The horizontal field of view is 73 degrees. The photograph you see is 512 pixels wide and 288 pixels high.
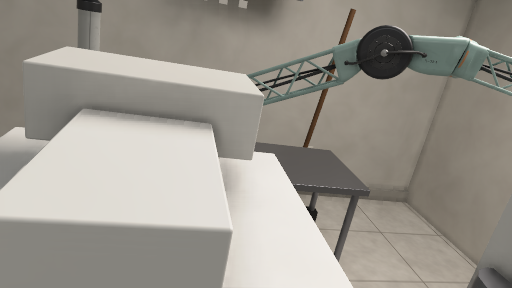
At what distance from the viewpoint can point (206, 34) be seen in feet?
9.27

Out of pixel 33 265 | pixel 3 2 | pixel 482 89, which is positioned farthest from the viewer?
pixel 482 89

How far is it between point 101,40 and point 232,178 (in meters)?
2.75

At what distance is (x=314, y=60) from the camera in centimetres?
306.6

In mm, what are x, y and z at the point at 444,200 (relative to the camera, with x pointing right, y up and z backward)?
(1750, -525, -3244)

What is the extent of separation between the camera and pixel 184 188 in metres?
0.18

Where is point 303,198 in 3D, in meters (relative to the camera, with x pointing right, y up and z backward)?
(0.463, -0.531, -3.403)

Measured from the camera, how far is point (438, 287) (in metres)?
2.48

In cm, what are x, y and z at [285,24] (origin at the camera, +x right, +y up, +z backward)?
(24.6, 99.5, -291.0)

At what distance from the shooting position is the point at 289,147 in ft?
7.85

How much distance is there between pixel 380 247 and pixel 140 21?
102.95 inches

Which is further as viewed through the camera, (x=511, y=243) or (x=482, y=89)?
(x=482, y=89)

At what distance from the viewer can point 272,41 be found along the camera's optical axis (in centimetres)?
294.1

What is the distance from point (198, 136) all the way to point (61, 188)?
11.1 cm

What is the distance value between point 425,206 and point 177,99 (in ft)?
12.14

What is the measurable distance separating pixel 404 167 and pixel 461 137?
2.201ft

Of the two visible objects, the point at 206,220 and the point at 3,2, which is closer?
the point at 206,220

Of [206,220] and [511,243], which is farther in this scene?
[511,243]

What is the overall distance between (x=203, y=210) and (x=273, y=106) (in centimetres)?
301.7

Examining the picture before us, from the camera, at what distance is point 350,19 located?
2177 mm

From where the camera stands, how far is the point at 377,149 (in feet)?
11.53

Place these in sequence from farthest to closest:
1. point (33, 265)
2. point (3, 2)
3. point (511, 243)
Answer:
point (3, 2) > point (511, 243) > point (33, 265)

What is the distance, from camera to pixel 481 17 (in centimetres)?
305.8
